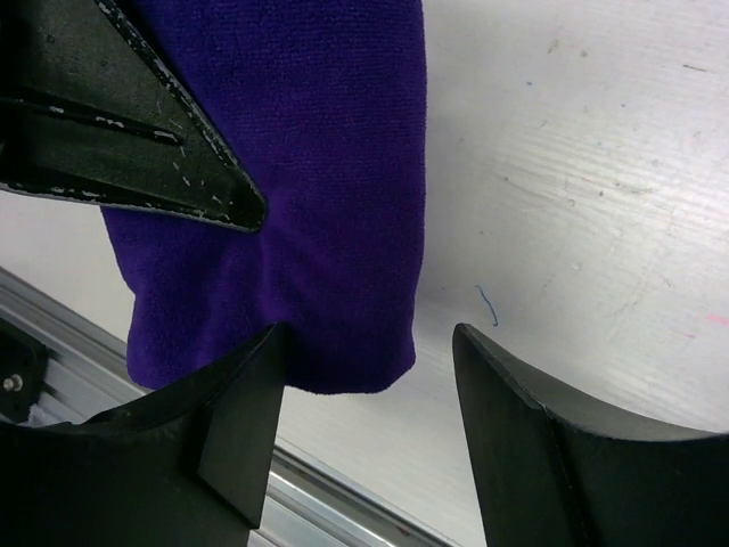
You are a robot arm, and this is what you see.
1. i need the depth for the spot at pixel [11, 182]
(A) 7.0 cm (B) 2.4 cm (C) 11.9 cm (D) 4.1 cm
C
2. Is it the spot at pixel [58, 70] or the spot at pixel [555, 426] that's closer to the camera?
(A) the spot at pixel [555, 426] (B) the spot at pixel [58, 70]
A
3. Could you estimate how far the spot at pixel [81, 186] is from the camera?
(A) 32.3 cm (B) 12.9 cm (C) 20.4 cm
B
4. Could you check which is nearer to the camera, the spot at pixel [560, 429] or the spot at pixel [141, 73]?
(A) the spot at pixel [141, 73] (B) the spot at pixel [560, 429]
B
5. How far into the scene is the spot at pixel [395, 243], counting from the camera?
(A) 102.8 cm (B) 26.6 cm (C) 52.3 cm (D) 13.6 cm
D
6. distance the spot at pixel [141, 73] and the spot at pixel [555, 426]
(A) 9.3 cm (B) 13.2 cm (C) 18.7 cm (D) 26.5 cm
B
